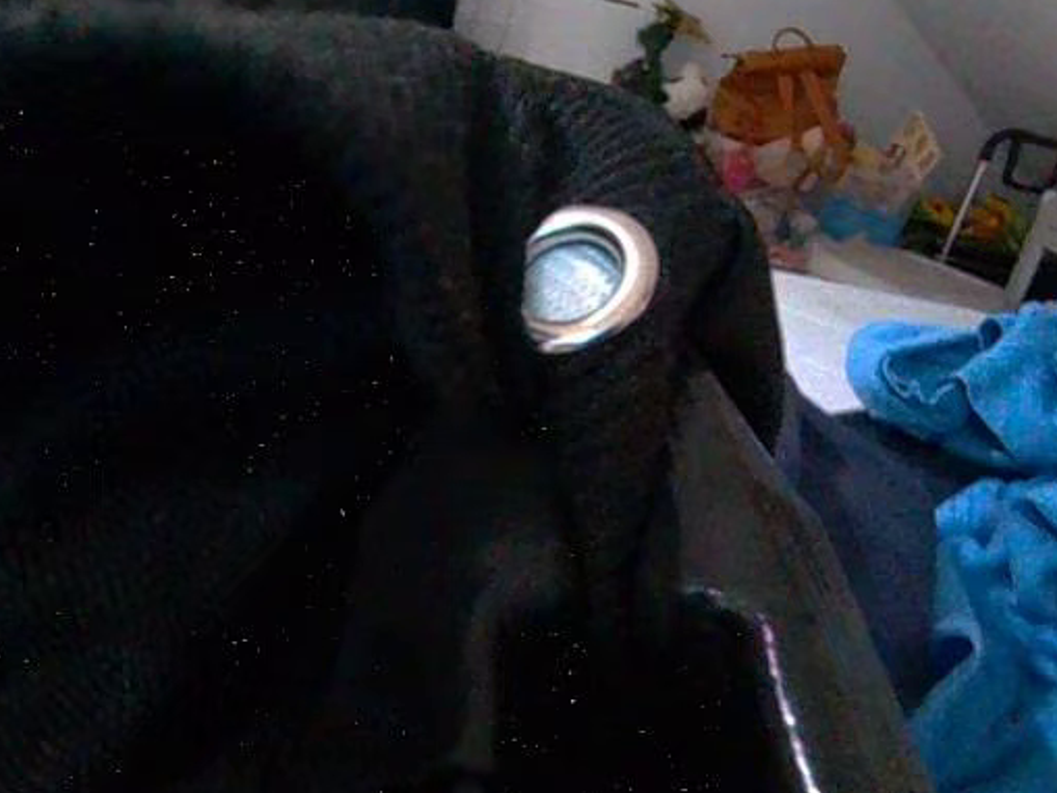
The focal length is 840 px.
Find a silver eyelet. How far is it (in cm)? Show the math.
Position in the image: (592, 258)
Opposite edges: (526, 276), (655, 286)
Size in pixels = √((655 - 526)² + (286 - 276)²) = 129 px
Physical size ≈ 1.0 cm
Depth = focal length × physical size / size in pixels = 840 × 1.0 / 129 = 6.5 cm
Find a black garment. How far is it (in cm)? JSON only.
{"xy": [152, 397], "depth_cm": 7.0}
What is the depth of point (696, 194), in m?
0.075
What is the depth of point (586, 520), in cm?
6.1
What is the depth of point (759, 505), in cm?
6.1
